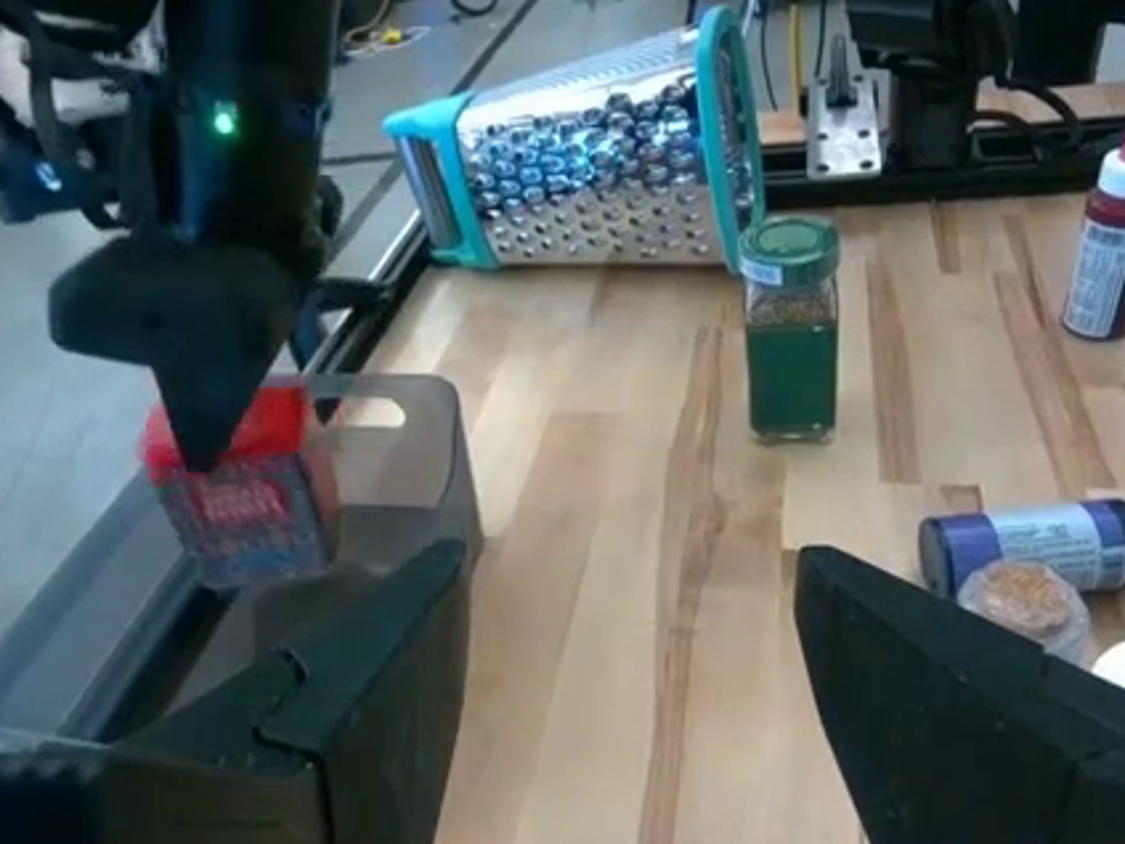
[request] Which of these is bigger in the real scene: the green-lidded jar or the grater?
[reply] the grater
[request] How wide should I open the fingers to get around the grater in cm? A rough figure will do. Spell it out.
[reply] thirteen centimetres
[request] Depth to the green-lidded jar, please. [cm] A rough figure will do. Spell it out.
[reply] thirty-eight centimetres
